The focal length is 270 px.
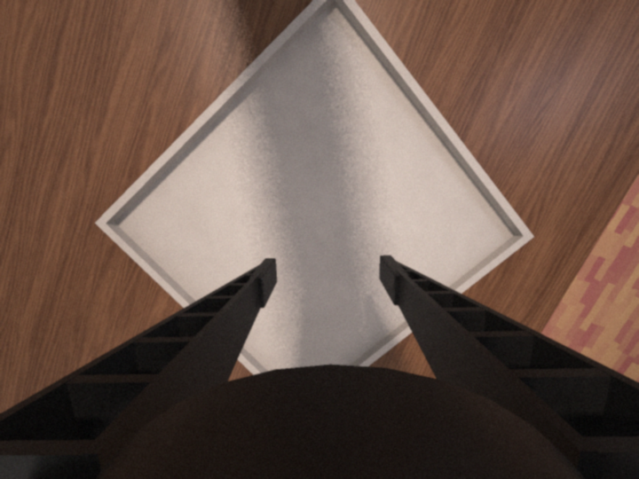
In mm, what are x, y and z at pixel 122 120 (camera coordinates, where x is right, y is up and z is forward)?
(-180, 109, 244)

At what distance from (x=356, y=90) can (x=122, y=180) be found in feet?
0.760

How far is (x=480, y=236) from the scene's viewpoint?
0.855 feet

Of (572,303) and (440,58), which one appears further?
(572,303)

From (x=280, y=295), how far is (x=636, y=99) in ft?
1.226

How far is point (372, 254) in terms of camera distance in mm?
264

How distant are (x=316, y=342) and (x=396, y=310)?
8.9 centimetres

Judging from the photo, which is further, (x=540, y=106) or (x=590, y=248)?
(x=590, y=248)

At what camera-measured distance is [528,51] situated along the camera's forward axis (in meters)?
0.235

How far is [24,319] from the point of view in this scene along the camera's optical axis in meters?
0.278

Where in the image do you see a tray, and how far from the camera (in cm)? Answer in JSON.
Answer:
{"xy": [317, 195], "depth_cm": 25.4}

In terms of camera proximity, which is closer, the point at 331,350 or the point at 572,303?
the point at 331,350

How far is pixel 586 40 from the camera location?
0.766 ft

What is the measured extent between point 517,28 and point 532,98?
0.059m

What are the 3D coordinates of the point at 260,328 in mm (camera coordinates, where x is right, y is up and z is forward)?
(-61, -92, 277)

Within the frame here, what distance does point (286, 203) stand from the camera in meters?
0.255

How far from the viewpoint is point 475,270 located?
0.853ft

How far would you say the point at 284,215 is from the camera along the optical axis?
0.257 metres
